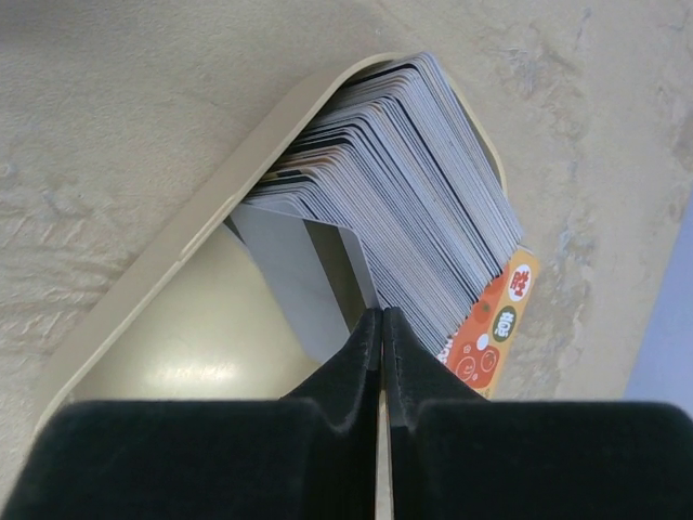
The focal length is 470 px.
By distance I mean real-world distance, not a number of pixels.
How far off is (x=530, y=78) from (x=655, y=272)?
224 millimetres

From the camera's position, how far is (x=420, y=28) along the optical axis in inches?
8.03

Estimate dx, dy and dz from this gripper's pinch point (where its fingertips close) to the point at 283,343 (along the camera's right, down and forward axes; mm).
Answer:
(-38, 18, 56)

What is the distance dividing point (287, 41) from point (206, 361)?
0.126 metres

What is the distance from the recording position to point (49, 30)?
144mm

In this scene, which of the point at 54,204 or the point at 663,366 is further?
the point at 663,366

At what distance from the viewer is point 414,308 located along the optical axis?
0.526 feet

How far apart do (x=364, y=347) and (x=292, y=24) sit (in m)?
0.130

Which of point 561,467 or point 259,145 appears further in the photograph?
point 259,145

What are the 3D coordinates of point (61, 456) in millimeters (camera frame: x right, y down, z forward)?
(-19, 13, 33)

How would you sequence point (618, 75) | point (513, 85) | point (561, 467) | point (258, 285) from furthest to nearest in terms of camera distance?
point (618, 75) → point (513, 85) → point (258, 285) → point (561, 467)

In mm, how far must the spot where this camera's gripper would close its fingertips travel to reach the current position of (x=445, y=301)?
31

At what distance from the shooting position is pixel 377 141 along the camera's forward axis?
0.455ft

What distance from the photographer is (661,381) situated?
0.375 m

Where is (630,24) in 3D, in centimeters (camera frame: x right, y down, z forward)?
(17.5, -14.6, 27.6)

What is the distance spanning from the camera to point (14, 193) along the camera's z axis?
0.488 ft

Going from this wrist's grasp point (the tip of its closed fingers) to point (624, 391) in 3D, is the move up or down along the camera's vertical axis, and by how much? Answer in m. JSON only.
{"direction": "down", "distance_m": 0.096}

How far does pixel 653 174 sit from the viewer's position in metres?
0.328

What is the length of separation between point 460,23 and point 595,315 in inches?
9.05

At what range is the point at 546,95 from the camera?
0.252m

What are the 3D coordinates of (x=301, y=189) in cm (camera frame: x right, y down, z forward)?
(-1.2, -2.0, 13.3)

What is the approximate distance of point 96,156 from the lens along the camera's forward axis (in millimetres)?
157

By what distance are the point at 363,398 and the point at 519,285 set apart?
8.21 inches

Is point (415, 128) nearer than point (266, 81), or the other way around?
point (415, 128)

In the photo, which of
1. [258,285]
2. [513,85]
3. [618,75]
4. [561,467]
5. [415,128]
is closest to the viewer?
[561,467]

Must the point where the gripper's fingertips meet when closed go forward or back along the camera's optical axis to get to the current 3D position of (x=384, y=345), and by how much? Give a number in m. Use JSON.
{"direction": "back", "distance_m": 0.039}

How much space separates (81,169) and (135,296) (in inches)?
1.87
